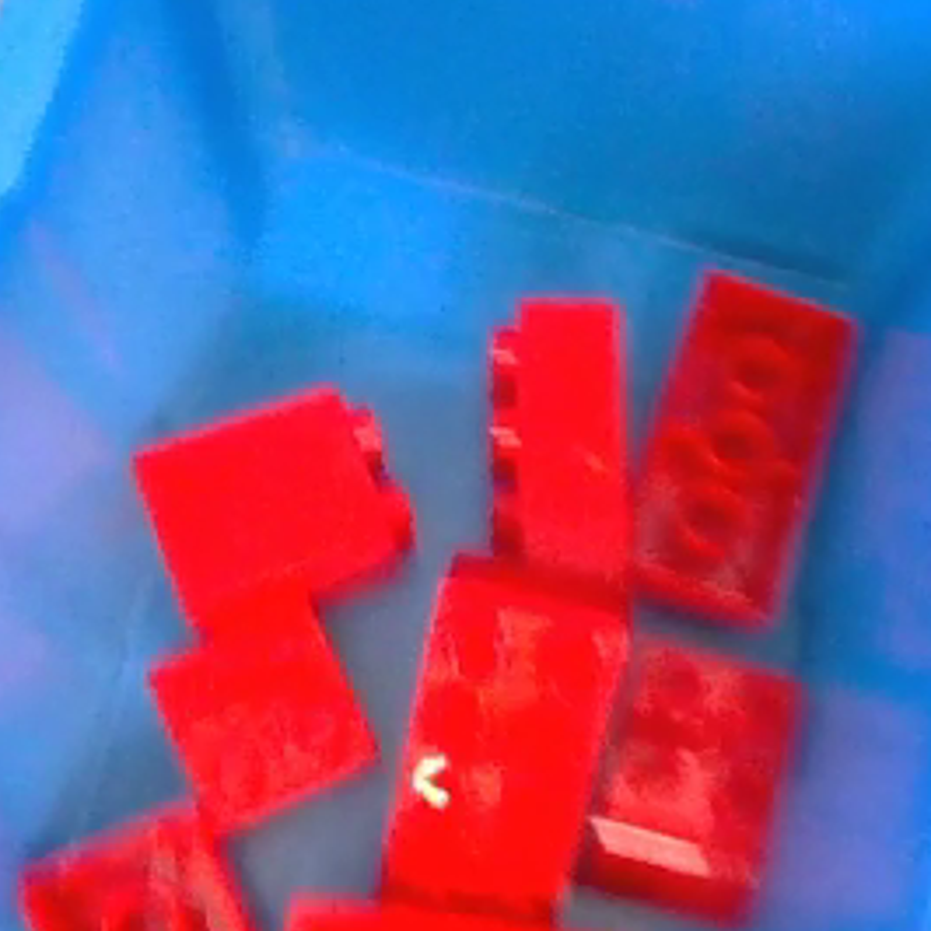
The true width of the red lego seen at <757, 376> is 3 cm.
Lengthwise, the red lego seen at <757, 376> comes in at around 7 cm.
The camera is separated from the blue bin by 24 cm.
